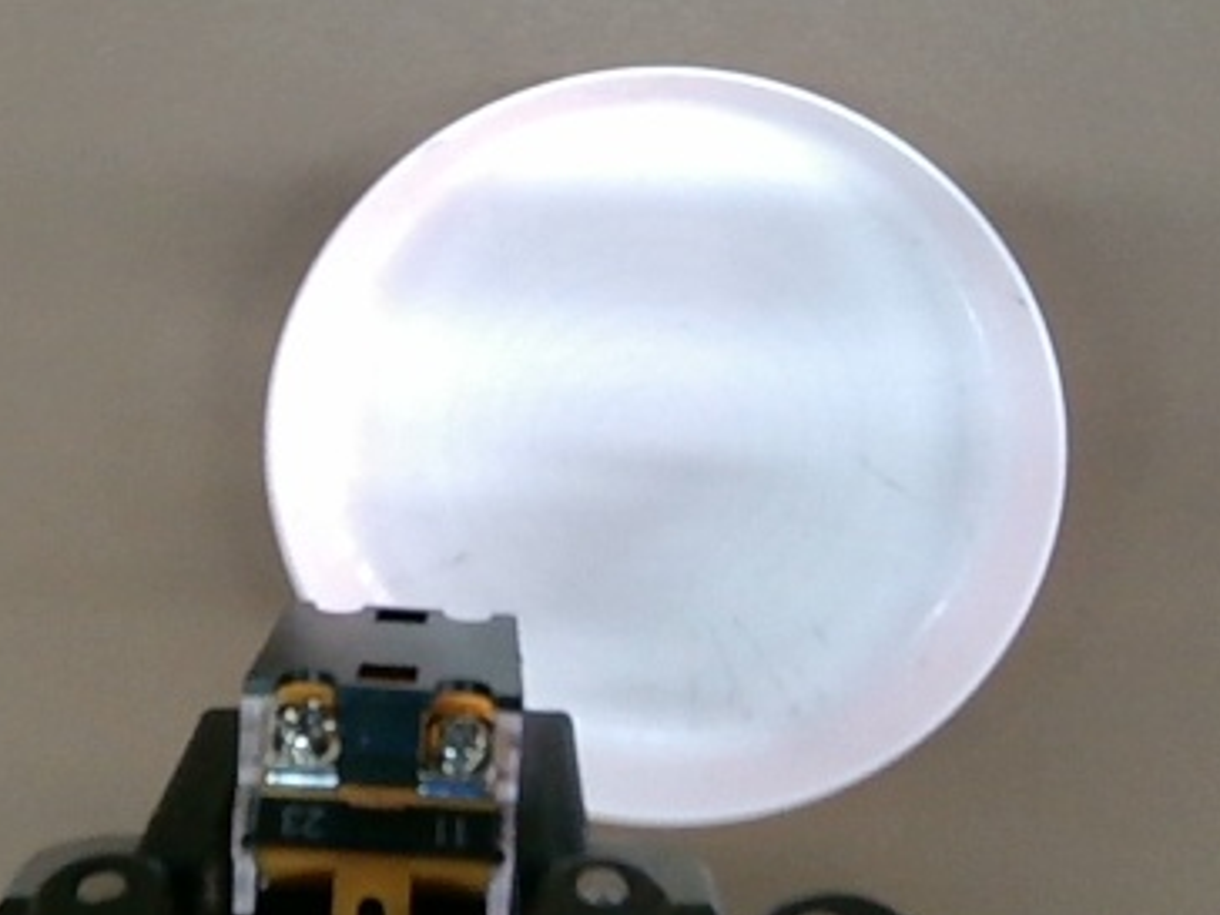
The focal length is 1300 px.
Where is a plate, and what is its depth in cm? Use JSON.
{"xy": [665, 367], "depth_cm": 31.2}
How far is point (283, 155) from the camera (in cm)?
31.8
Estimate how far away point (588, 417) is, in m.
0.317
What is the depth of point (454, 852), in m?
0.124
